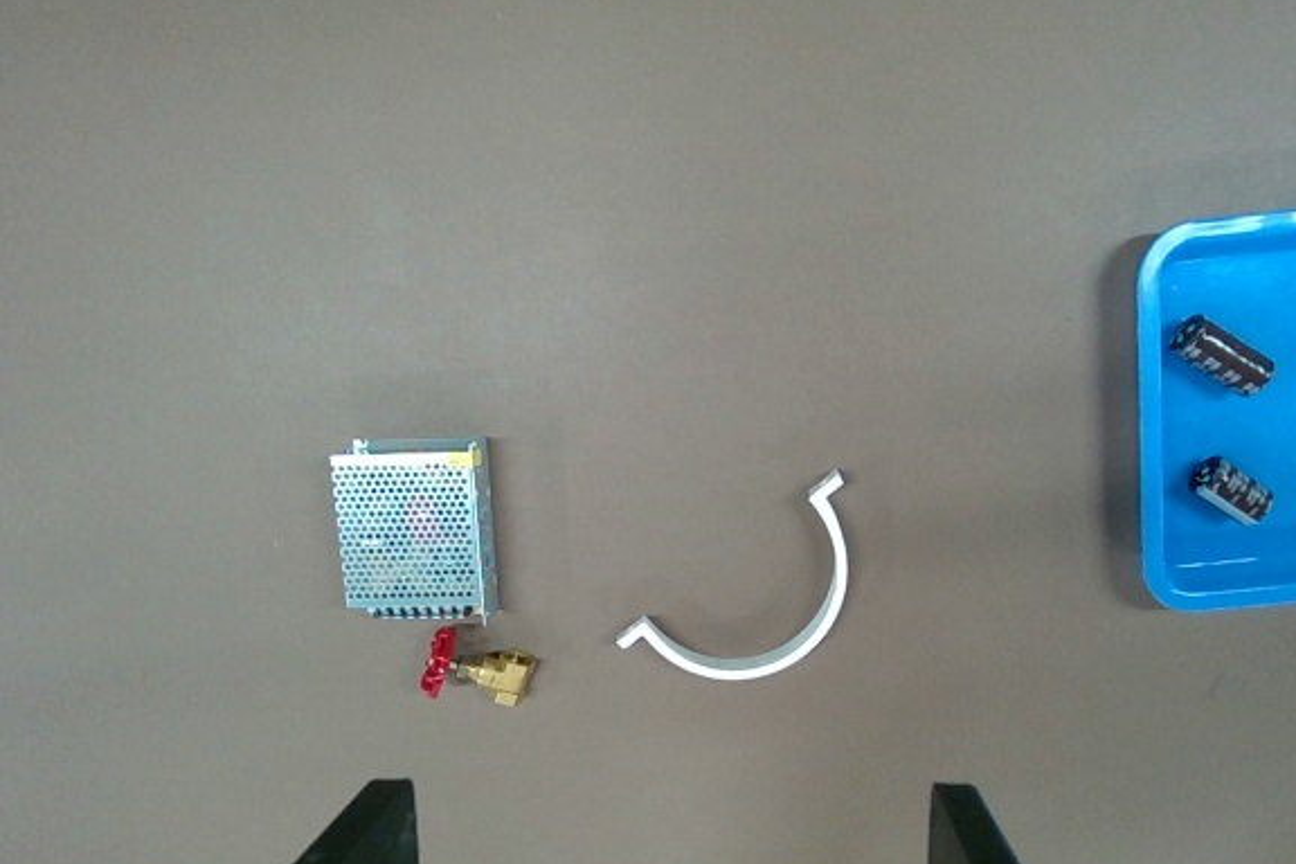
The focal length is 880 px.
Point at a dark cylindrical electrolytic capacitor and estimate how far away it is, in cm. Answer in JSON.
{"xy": [1222, 356], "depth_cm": 56.5}
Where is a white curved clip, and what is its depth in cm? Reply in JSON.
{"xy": [687, 660], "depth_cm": 63.1}
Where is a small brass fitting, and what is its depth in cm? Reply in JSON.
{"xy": [507, 671], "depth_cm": 63.5}
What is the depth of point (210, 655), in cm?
66.0
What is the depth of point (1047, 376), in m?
0.608
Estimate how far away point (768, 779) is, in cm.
66.9
